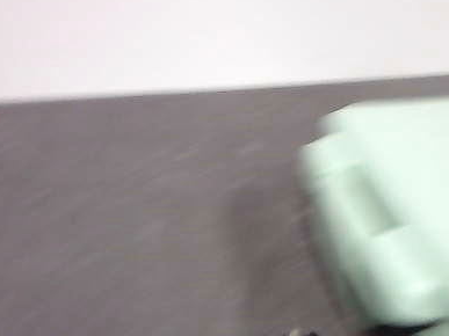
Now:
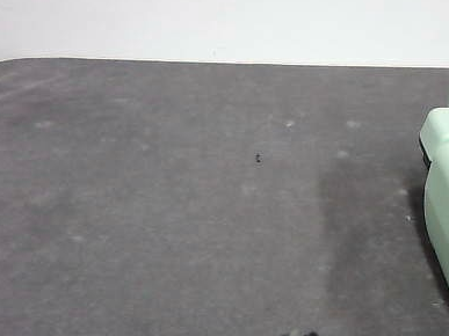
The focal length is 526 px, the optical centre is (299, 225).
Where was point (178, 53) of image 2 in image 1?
[62, 88]
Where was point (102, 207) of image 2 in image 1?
out of view
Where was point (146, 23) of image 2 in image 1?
[23, 61]
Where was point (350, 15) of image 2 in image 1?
[236, 37]
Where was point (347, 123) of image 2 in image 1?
[244, 148]
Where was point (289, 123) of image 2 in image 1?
[186, 154]
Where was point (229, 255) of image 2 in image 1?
[137, 305]
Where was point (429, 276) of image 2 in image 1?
[334, 297]
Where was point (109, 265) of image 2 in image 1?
[10, 335]
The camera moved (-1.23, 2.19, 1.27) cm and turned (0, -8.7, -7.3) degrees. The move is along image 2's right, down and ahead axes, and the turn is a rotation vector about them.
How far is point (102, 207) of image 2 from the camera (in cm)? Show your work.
Match in image 1: out of view, so can't triangulate
Depth by eye: about 38.4 cm
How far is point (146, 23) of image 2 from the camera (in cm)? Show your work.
Match in image 1: (23, 61)
Lens distortion: small
Without the rotation = (23, 61) rotated by (0, 8.7, 7.3) degrees = (139, 44)
Disparity in y = 44 - 23 = 21 px
Pixels from centre = 44 - 225 = -181 px
Depth = (focal length * move down - pixels from centre * move ahead) / disparity = (526 * 2.19 - (-181) * 1.27) / 21 = (1151.94 - (-229.87)) / 21 = 1381.81 / 21 = 65.8 cm
